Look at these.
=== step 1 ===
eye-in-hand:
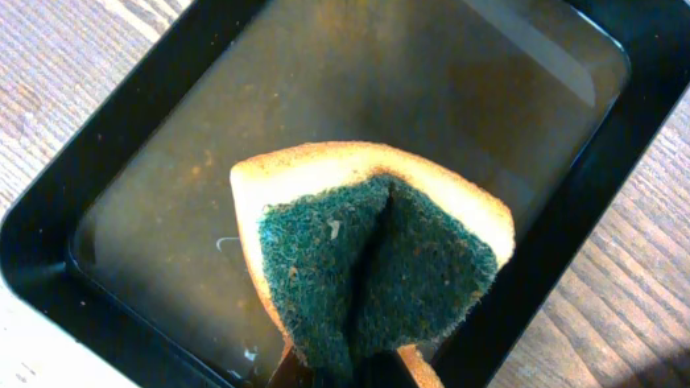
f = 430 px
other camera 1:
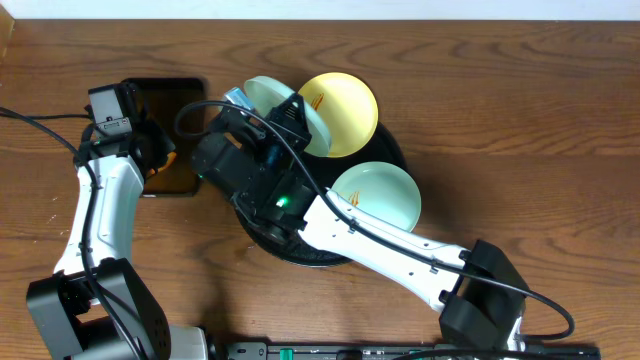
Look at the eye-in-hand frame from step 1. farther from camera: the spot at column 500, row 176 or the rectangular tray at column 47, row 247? spot at column 500, row 176
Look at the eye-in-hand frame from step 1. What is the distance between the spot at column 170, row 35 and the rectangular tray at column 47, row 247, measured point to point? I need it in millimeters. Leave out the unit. 103
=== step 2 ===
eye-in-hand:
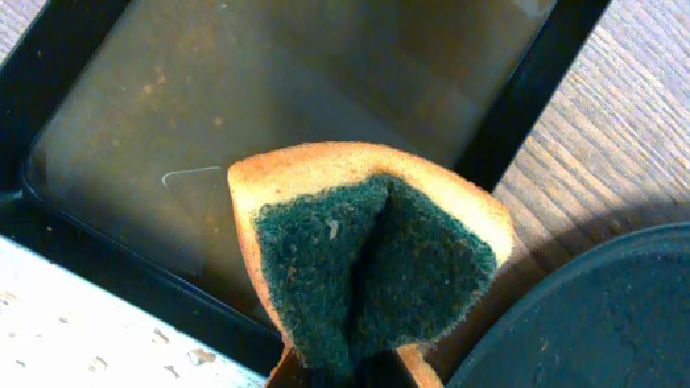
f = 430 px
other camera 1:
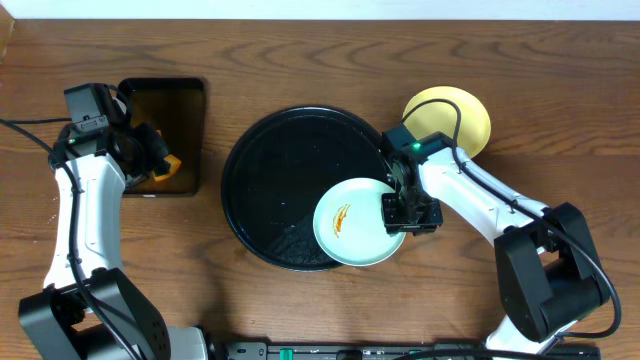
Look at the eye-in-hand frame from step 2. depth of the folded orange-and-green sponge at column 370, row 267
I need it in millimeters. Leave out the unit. 74
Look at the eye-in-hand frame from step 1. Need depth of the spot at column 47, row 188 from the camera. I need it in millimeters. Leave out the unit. 164
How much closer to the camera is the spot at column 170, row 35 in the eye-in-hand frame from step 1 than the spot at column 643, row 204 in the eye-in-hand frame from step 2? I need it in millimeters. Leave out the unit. 90
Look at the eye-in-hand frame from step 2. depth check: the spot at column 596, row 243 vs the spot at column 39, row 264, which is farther spot at column 596, row 243
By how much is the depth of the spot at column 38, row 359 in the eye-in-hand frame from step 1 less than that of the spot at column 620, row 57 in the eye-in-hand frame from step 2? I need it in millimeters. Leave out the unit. 58
